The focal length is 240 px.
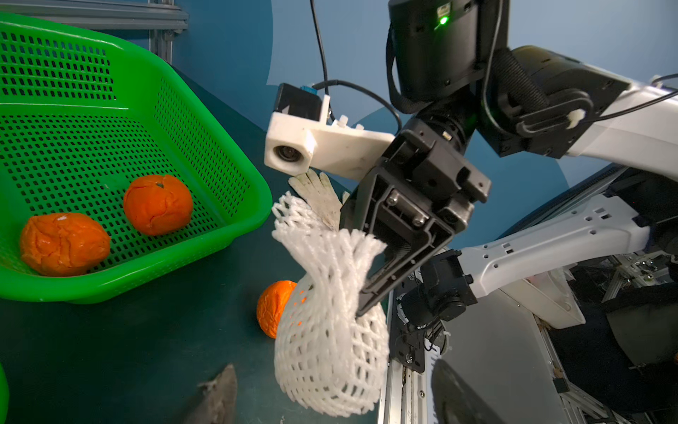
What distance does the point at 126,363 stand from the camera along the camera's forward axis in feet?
0.763

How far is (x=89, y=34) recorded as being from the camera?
32.6cm

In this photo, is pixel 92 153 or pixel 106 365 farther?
pixel 92 153

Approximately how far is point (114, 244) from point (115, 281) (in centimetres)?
12.1

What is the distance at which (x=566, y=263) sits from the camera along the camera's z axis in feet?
1.051

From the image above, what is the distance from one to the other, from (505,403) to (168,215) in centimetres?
65.1

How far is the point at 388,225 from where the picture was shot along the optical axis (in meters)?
0.151

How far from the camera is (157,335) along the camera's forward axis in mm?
257

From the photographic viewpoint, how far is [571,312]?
67.8 cm

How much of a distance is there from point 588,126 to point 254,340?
37.6 centimetres

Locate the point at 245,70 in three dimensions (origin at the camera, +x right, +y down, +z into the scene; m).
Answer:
(-0.215, -0.351, 0.572)

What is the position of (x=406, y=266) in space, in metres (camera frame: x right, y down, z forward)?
(0.043, 0.023, 0.142)

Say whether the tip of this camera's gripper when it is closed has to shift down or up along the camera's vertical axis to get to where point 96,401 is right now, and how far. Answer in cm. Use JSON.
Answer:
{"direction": "down", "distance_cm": 9.5}

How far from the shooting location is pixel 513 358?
55.0cm

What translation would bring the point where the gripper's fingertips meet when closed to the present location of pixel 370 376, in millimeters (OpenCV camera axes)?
(19, 26, 34)

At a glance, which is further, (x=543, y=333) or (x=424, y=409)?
(x=543, y=333)

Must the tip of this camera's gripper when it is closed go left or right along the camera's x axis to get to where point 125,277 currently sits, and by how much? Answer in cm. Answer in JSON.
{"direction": "left", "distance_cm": 17.6}

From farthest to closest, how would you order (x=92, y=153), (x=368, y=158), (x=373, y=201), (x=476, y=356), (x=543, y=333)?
(x=543, y=333)
(x=476, y=356)
(x=92, y=153)
(x=368, y=158)
(x=373, y=201)

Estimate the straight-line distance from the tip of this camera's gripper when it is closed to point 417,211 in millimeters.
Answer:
88

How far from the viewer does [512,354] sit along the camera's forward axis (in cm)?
55.8

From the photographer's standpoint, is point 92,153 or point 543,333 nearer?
point 92,153

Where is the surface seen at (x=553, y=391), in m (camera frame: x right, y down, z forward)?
(0.514, 0.363, 0.556)

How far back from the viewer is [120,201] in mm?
311

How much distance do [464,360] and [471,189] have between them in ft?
1.485

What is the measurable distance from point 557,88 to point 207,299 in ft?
1.281

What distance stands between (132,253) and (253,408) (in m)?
0.219

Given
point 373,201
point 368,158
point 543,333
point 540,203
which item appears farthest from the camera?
point 543,333
